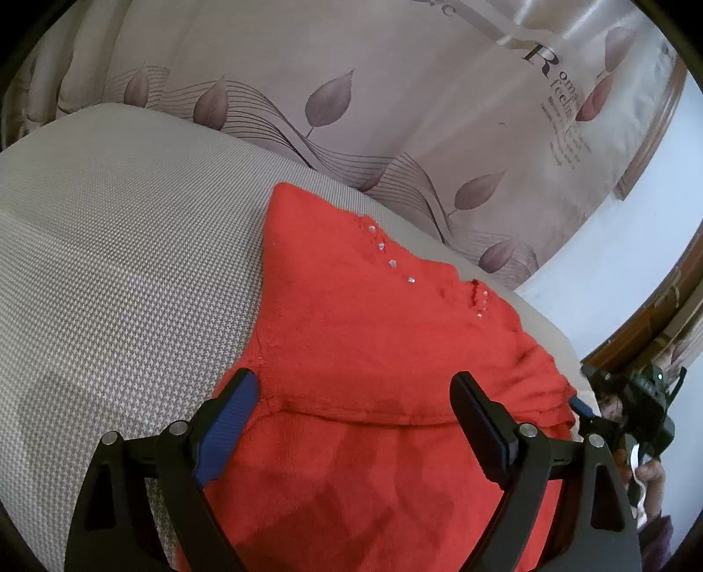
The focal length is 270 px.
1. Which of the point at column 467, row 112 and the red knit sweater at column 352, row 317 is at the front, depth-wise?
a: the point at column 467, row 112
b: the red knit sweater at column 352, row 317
b
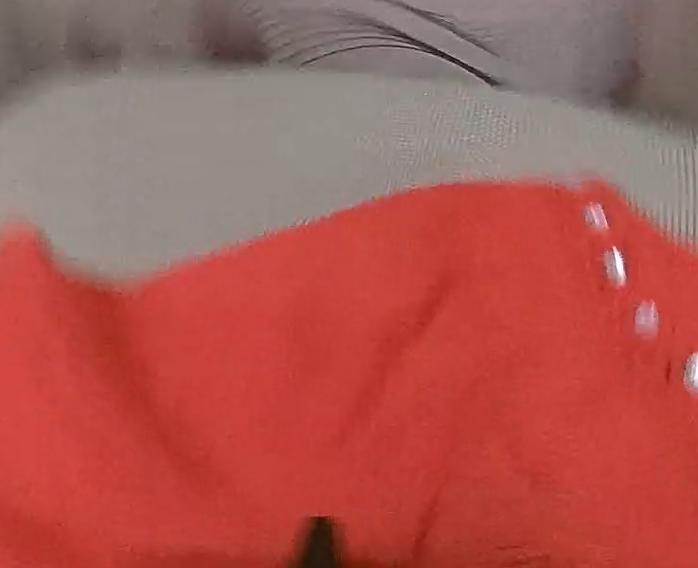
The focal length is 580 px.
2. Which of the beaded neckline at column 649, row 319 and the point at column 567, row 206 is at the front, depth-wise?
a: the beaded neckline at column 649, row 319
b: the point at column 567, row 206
a
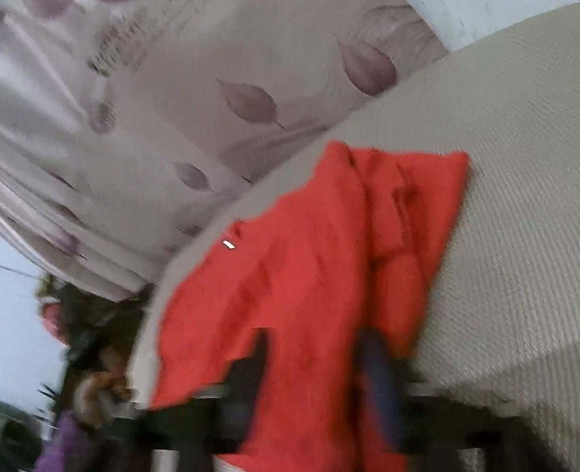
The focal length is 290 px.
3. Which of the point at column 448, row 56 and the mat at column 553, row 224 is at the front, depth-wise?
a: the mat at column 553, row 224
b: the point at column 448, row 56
a
